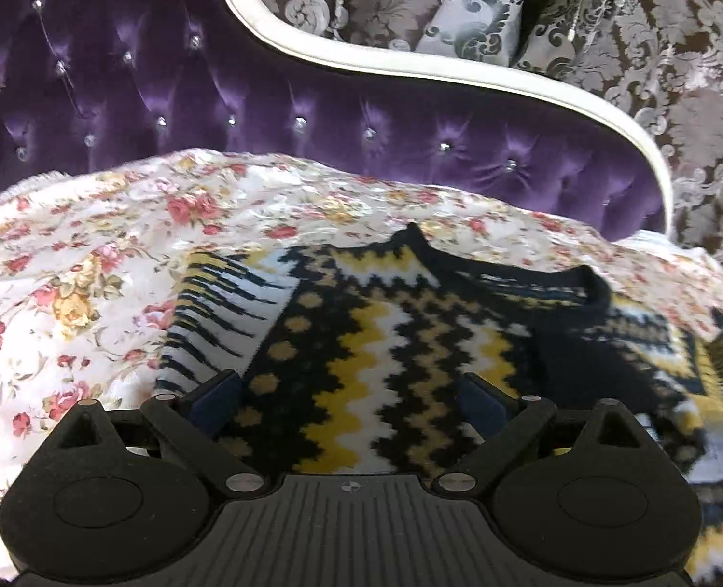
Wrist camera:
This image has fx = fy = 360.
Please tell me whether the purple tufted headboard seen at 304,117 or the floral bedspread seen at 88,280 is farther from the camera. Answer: purple tufted headboard
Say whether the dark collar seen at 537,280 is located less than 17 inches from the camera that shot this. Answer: Yes.
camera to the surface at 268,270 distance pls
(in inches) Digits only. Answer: 8.4
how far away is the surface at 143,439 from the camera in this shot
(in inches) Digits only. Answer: 3.0
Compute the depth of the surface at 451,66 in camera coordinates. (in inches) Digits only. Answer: 16.0
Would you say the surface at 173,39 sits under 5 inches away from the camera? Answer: No.
